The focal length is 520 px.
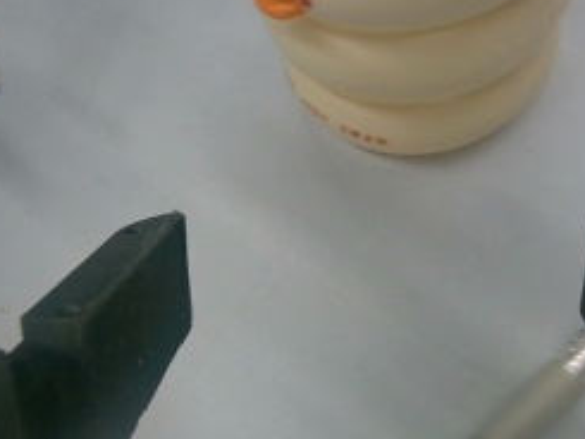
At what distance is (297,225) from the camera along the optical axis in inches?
7.74

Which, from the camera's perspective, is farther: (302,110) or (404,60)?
(302,110)

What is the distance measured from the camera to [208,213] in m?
0.209

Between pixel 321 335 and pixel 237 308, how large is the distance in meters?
0.033

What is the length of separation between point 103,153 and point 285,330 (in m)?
0.117

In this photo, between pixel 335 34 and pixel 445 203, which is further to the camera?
pixel 445 203

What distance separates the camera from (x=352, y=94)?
0.525 ft

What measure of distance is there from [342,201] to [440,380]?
0.073 m

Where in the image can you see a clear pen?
(559, 394)

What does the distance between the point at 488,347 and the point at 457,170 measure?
6.4cm

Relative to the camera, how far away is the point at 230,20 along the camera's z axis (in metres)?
0.247

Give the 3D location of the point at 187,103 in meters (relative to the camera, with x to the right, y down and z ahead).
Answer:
(-0.046, -0.051, 0.233)

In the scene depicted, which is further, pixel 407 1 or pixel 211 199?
pixel 211 199

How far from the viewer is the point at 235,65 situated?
0.235 meters

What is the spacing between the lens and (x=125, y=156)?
0.231 meters

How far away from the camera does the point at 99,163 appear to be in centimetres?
23.3

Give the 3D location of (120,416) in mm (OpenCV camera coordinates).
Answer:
(-24, 28, 75)

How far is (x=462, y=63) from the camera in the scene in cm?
14.1
